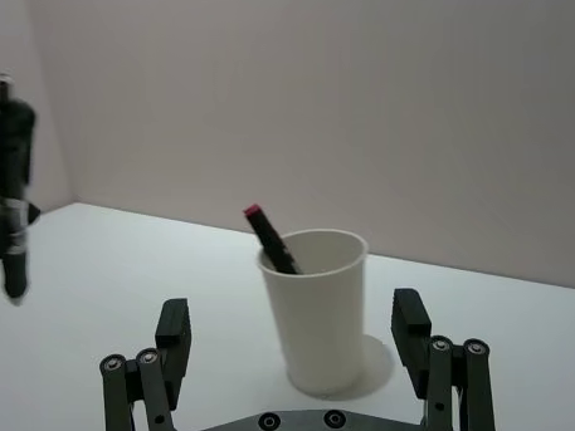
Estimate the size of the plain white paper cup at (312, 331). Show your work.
Real size ≈ 13.1 cm
Edges: (312, 230), (312, 393)
Size in pixels = 393 − 230 = 163 px
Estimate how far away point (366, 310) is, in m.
0.511
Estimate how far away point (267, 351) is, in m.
0.467
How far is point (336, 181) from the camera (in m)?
0.625
